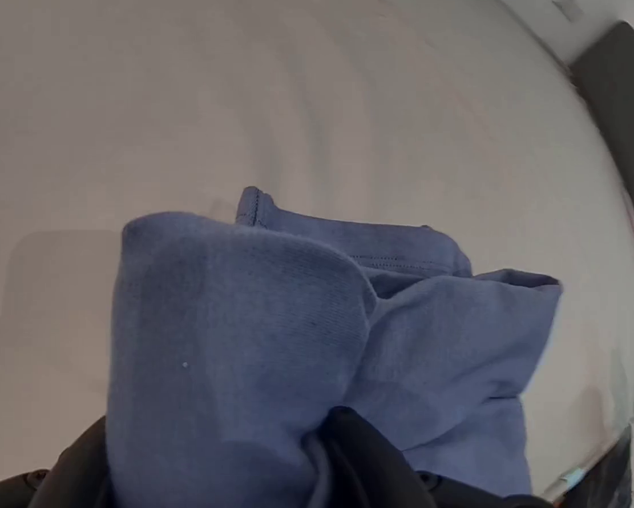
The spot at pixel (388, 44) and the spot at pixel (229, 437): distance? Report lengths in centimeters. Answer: around 34.5 cm
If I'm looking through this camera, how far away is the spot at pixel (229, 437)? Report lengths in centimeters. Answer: around 6.7 cm
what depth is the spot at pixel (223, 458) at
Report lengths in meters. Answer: around 0.065 m
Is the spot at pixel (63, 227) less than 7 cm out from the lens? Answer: no
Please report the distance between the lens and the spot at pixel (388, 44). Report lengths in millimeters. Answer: around 283 mm
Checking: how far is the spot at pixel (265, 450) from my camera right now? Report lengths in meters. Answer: around 0.071 m
